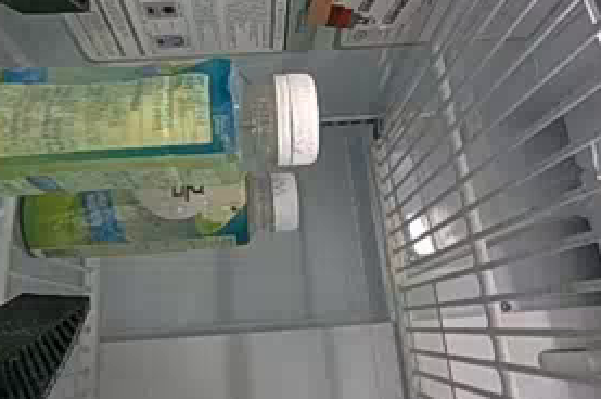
Turning the picture a quarter turn clockwise, is the bottle seen at [98, 224] then above or below the cap seen at [296, 87]? Answer: above
If the photo is cropped starting at the lower edge, would the cap seen at [296, 87] be removed before the bottle seen at [98, 224]? Answer: no
Scanning this photo from top to bottom, which do you reach first, the bottle seen at [98, 224] or the cap seen at [296, 87]? Answer: the cap
With +z pointing forward from the camera, does the cap seen at [296, 87] have the greater z coordinate compared with the bottle seen at [98, 224]? Answer: no
If a function returns true when its first argument is farther from the camera, does `check(the cap seen at [296, 87], the bottle seen at [98, 224])` return true? Answer: no
Splitting the photo down the middle, which half would be safe to throw away if the bottle seen at [98, 224] is needed, right or left? Answer: right
